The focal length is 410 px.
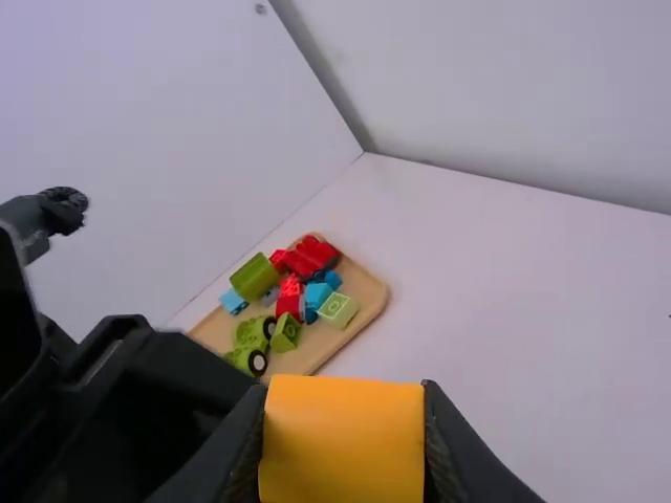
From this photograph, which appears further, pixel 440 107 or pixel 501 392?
pixel 440 107

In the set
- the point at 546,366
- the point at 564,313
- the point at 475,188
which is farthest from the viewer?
the point at 475,188

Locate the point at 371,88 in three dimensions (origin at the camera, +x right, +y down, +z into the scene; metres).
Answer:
(0.055, -0.266, 0.651)

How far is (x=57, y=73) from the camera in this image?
561mm

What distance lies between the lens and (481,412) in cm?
30.3

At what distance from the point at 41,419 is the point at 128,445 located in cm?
2.4

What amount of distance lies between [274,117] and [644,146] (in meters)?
0.540

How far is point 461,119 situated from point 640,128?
8.59 inches

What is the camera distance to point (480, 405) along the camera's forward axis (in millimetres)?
307

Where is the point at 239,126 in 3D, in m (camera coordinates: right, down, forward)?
(-0.163, -0.219, 0.689)

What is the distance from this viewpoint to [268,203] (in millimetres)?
757

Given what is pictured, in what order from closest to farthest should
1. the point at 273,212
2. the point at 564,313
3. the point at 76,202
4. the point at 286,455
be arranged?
the point at 286,455 < the point at 76,202 < the point at 564,313 < the point at 273,212

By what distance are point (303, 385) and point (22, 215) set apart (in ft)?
0.247

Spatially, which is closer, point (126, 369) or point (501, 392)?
point (126, 369)

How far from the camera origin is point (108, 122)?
1.990 feet

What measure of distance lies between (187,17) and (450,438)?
2.323 ft

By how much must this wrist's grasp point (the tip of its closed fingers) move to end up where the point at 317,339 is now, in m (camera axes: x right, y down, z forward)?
(-0.023, 0.059, 0.374)

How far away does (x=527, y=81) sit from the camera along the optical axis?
394 mm

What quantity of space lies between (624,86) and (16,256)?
1.309ft

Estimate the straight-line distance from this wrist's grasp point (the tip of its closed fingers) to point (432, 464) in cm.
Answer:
2.9

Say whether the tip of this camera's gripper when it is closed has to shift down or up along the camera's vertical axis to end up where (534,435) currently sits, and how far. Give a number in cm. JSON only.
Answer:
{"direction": "down", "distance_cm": 8.5}

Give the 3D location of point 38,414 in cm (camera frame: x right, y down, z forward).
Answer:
(-7.7, 4.1, 10.5)

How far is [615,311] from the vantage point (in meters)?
0.301

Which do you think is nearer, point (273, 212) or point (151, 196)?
point (151, 196)

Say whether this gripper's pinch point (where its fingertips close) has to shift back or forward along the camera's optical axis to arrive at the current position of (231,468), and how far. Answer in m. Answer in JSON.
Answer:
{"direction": "back", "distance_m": 0.034}

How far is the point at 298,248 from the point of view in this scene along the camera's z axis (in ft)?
1.987

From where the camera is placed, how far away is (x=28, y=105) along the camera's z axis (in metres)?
0.561
